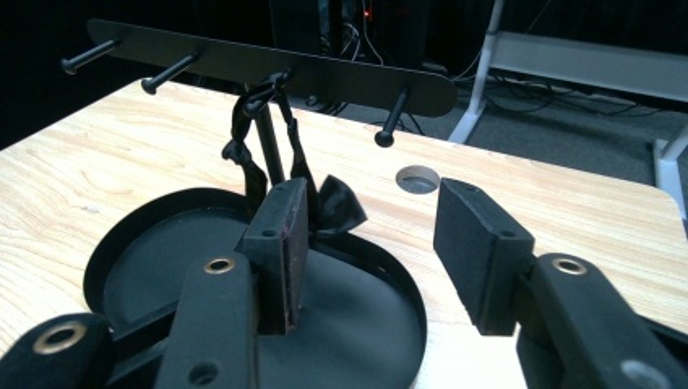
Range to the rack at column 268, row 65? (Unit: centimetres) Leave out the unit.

20.0

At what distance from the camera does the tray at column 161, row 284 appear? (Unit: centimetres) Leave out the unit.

31.3

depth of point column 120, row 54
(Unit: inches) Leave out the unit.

9.6

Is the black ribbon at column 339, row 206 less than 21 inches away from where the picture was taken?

yes

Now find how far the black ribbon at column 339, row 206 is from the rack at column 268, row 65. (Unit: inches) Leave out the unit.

4.2

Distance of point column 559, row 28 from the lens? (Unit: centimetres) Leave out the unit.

154.3

